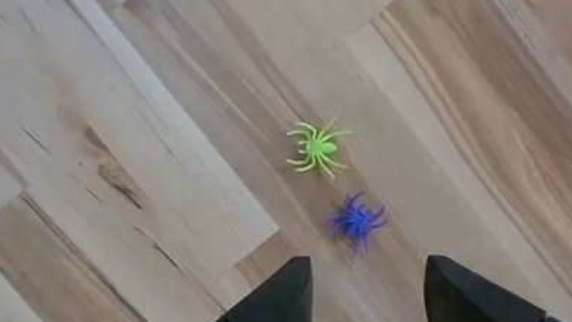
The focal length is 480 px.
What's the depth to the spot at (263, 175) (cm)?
25.8
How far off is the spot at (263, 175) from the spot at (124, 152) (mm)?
75
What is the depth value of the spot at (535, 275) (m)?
0.248
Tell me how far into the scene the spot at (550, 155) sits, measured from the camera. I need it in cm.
24.9
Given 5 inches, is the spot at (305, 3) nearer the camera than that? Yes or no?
No.
